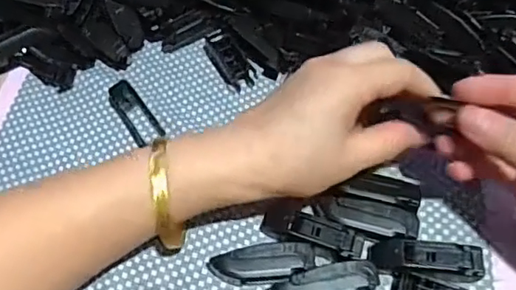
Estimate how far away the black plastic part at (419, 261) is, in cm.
28.2
